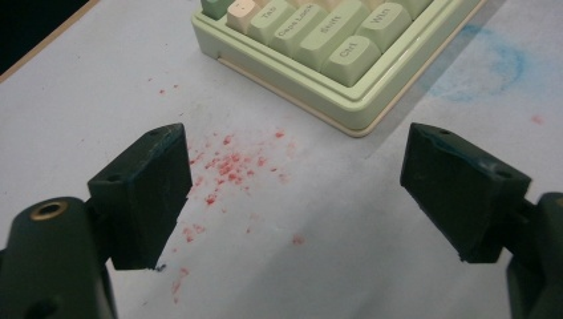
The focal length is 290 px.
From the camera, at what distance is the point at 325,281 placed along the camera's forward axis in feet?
0.37

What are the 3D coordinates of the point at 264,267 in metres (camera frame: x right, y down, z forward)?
(-0.007, 0.046, 0.124)

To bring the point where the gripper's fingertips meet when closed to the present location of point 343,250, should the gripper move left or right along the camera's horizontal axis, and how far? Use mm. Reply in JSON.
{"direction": "right", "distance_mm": 20}

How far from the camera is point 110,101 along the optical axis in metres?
0.23

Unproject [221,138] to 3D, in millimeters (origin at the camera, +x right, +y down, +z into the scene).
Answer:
(-36, -12, 169)

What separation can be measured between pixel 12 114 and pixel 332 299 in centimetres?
33.8

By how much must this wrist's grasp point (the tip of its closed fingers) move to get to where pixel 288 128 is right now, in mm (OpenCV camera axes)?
(-1, -12, 49)

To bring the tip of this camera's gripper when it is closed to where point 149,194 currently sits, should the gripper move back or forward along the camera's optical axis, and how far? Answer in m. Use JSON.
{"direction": "back", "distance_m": 0.031}

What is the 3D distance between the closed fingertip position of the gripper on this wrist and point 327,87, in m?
0.04

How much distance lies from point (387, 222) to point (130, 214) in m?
0.09

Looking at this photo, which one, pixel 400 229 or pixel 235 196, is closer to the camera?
pixel 400 229

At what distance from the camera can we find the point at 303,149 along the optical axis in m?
0.15

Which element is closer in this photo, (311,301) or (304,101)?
(311,301)

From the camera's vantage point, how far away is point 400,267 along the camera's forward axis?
0.351 feet

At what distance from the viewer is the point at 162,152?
0.280ft

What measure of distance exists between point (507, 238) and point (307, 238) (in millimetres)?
71

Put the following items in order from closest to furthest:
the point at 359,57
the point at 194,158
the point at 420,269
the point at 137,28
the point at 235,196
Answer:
the point at 420,269, the point at 359,57, the point at 235,196, the point at 194,158, the point at 137,28

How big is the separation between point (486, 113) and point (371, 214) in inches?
2.64

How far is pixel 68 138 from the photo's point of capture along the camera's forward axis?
224mm

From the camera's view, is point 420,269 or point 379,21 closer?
point 420,269

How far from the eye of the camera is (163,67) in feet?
0.75

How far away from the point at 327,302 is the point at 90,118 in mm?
223

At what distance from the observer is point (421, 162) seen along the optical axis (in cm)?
9.1

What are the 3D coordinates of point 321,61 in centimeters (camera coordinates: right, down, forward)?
(1.9, -4.6, 13.5)

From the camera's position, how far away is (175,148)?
95mm

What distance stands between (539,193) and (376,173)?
57 millimetres

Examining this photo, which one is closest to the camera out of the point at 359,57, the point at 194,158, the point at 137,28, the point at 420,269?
the point at 420,269
